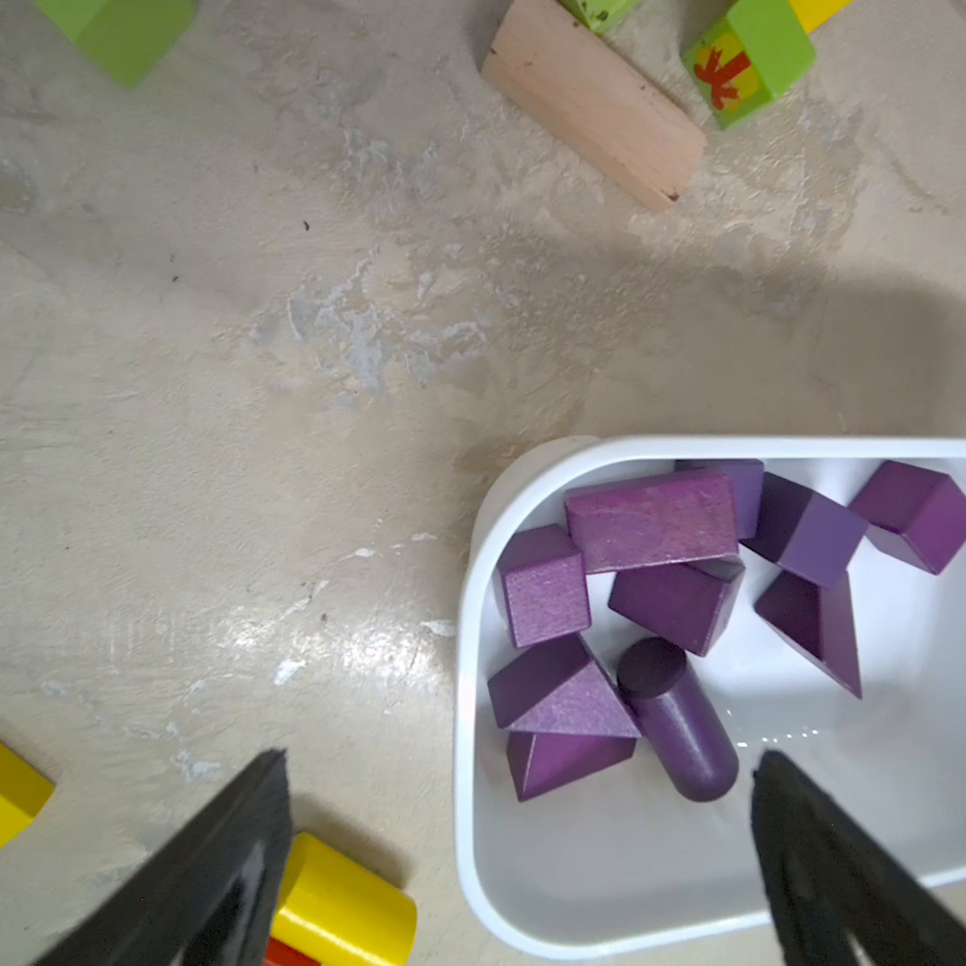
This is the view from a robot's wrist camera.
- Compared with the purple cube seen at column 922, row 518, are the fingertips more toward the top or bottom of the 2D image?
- The fingertips are closer to the bottom edge than the purple cube seen at column 922, row 518.
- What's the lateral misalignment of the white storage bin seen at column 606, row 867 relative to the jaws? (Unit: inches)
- It's 1.3 inches right.
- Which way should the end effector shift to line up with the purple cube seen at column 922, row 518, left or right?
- Right!
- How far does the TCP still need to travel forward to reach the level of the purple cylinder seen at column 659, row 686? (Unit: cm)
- Looks like 8.6 centimetres.
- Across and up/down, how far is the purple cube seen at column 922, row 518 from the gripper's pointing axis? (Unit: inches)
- The gripper should go 6.2 inches right and 0.9 inches down.
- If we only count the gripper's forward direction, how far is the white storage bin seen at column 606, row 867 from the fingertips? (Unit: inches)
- Still 2.3 inches.
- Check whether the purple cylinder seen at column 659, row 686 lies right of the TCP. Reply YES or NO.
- YES
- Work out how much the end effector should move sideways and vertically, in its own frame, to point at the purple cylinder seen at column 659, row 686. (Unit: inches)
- Go 2.0 inches right and 2.9 inches down.
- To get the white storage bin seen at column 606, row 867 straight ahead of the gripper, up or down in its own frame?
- Go down.
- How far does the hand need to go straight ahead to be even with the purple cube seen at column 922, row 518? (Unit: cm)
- Approximately 11.8 centimetres.
